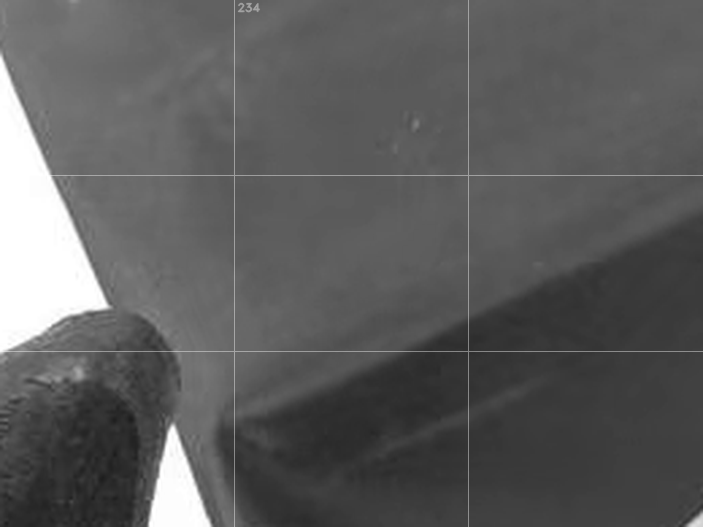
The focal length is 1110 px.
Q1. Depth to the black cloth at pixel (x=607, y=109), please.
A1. 20.9 cm

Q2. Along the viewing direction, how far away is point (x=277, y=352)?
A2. 19.9 cm

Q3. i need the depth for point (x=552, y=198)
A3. 20.2 cm

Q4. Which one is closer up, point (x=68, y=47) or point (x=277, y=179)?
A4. point (x=277, y=179)

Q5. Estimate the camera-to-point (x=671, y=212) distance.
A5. 19.9 cm

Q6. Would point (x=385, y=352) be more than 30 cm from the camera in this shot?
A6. no

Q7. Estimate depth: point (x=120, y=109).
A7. 23.9 cm

